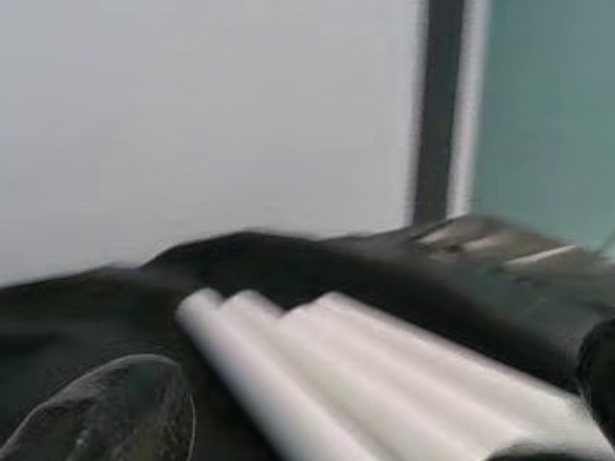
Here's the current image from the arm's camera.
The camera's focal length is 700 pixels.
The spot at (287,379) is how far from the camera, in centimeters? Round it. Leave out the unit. 34
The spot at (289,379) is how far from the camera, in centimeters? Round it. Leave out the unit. 34
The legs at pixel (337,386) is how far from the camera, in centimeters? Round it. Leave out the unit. 34
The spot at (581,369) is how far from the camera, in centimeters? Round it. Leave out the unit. 10
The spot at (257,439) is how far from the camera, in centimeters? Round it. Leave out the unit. 33
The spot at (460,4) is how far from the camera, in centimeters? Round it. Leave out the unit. 85
